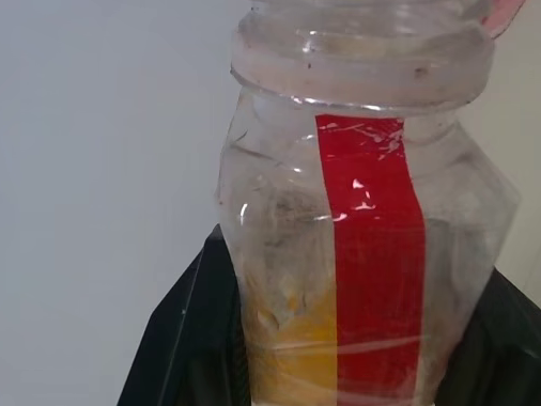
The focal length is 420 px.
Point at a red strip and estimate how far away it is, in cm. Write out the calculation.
Pixel: (373, 200)
Endpoints: (336, 280), (423, 275)
Size in pixels = √((423 - 336)² + (280 - 275)²) = 87 px
True size ≈ 1.3 cm
Distance from the camera = focal length · true size / size in pixels = 420 · 1.3 / 87 = 6.3 cm
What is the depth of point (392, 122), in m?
0.068
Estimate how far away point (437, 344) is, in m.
0.065
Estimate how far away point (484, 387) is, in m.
0.064
